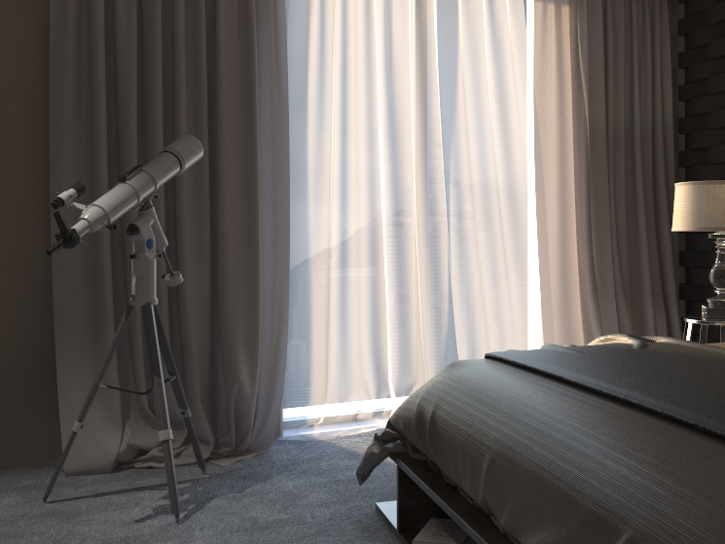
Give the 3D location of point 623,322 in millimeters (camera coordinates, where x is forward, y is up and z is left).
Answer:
(4853, -296, -1506)

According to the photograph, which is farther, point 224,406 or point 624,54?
point 624,54

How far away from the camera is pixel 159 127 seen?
3.88 metres

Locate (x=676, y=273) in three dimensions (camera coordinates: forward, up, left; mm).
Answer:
(5013, -16, -1893)

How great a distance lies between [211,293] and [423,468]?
1688 mm

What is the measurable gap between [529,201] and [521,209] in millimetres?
79

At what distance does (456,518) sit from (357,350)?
7.06 ft

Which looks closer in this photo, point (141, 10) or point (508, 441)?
point (508, 441)

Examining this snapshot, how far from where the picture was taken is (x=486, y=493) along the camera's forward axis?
7.04 feet

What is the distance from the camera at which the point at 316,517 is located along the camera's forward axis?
3.12 metres

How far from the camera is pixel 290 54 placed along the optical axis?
13.8 feet

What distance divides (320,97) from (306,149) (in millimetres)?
268

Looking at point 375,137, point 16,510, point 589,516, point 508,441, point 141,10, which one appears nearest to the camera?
point 589,516

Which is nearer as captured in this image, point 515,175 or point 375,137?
point 375,137

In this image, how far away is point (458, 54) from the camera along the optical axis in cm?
452

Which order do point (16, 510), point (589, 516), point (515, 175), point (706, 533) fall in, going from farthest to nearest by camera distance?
point (515, 175) > point (16, 510) > point (589, 516) > point (706, 533)

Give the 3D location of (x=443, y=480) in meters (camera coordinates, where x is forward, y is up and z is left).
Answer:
(2.60, -0.63, -0.24)

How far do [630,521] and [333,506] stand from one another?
5.96 feet

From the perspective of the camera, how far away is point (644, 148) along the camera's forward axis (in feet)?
16.4

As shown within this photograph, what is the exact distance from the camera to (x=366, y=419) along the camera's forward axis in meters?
4.46

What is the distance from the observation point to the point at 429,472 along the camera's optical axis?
8.83ft

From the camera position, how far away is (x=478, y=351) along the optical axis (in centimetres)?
466

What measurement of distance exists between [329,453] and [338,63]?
6.30 feet
